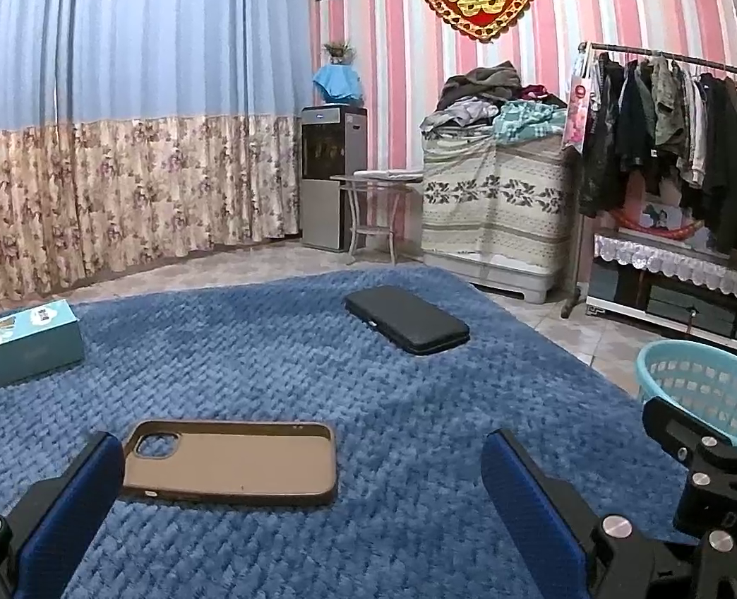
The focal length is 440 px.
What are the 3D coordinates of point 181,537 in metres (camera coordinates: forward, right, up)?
(0.201, -0.100, -0.134)

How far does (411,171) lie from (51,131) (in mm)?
2239

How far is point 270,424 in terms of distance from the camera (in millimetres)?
296

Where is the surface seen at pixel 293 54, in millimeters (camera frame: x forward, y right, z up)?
(2893, -502, 1858)

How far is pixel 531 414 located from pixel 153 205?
8.571ft

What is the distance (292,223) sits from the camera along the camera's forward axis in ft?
10.636

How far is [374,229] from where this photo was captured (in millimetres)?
2883

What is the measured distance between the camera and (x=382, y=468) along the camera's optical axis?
27.3cm

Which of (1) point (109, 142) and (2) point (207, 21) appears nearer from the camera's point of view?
(1) point (109, 142)

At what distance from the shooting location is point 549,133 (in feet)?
6.098

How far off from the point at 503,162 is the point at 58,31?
2.470 metres

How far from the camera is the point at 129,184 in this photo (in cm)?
223.6

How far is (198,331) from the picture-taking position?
456mm

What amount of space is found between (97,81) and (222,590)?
2605mm

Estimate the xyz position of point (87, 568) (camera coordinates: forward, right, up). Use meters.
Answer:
(0.164, -0.145, -0.146)

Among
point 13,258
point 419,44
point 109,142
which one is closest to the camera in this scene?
point 13,258

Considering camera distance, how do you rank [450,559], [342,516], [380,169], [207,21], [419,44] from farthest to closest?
[380,169], [419,44], [207,21], [342,516], [450,559]

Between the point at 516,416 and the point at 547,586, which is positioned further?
the point at 516,416

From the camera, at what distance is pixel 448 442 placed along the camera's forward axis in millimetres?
303

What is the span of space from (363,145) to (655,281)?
2.110 meters

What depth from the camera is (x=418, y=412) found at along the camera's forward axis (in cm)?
33.8

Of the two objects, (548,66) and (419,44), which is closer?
(548,66)

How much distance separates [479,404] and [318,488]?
16.8 centimetres
